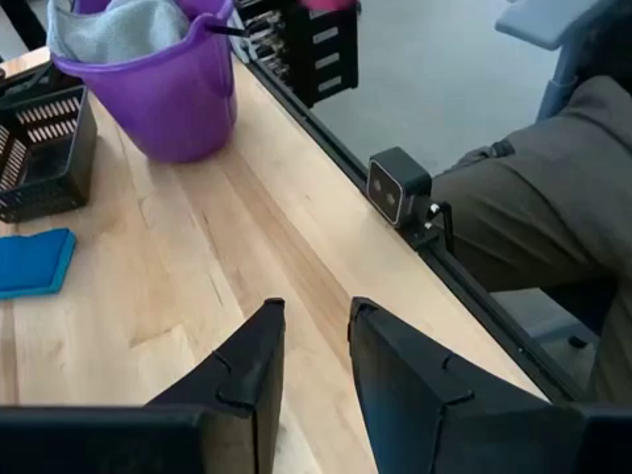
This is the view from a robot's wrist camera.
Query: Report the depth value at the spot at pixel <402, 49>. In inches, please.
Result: ~76.9 in
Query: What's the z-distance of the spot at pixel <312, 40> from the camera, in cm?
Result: ~67.2 cm
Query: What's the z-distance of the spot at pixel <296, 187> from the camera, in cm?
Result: ~39.6 cm
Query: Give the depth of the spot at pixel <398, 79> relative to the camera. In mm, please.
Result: ~1815 mm
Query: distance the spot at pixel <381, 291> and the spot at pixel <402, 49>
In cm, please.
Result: ~188.4 cm
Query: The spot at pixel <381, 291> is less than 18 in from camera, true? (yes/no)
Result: Yes
